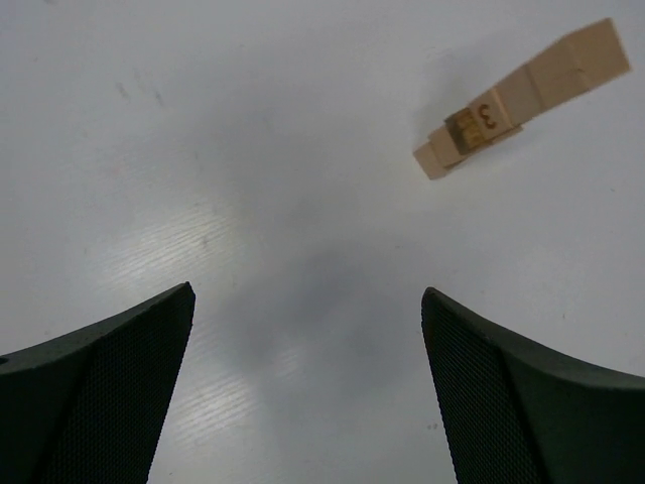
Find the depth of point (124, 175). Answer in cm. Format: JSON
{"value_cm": 30.7}
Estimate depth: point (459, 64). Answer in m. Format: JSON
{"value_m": 0.366}
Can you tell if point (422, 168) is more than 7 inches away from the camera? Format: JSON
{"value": true}
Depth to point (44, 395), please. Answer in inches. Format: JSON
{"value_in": 2.7}
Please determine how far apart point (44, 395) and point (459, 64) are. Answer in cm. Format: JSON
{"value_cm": 39.7}
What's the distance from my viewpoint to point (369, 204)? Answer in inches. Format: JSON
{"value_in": 13.5}
